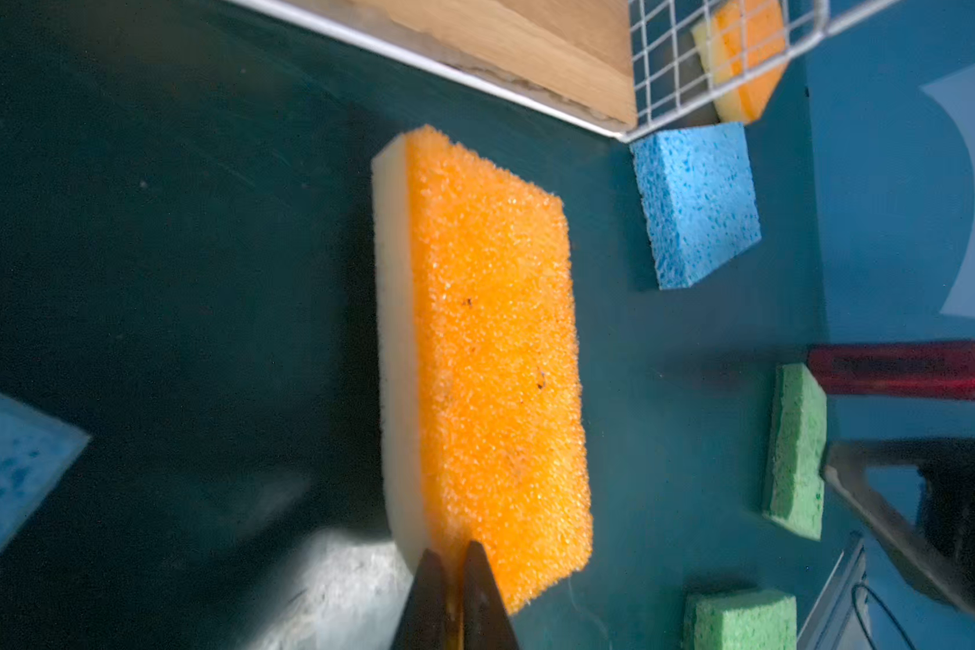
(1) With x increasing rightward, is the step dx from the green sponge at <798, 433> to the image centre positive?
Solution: no
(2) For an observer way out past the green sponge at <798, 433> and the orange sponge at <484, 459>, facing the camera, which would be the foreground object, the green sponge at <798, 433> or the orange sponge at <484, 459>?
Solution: the green sponge
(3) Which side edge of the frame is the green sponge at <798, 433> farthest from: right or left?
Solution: left
